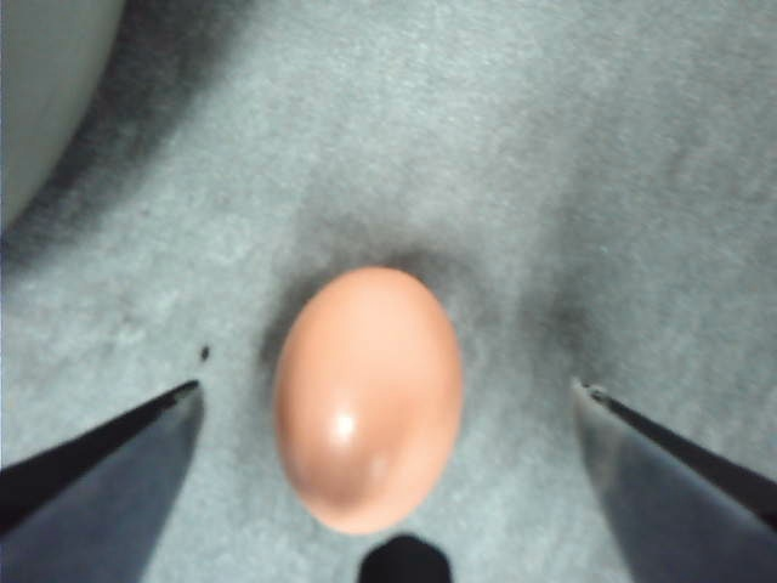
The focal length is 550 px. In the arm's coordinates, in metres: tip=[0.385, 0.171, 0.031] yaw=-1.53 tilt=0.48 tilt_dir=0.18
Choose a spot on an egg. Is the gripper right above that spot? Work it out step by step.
Egg: pixel (368, 398)
Spot straight below the gripper: (397, 395)
Gap right in the picture ~ -0.004 m
Gap up in the picture ~ 0.001 m
Picture right, in the arm's axes = (cos(yaw), sin(yaw)) = (cos(-1.53), sin(-1.53)) = (0.041, -0.999)
Picture up, in the arm's axes = (-sin(yaw), cos(yaw)) = (0.999, 0.041)
Move = gap right * picture right + gap up * picture up = -0.004 * (0.041, -0.999) + 0.001 * (0.999, 0.041) = (0.001, 0.004) m
Target = tip + move = (0.385, 0.171) + (0.001, 0.004) = (0.386, 0.175) m
Distance to move = sqrt(0.001**2 + 0.004**2) = 0.004 m
Lined up (within 0.02 m)? 0.004 < 0.02, so yes
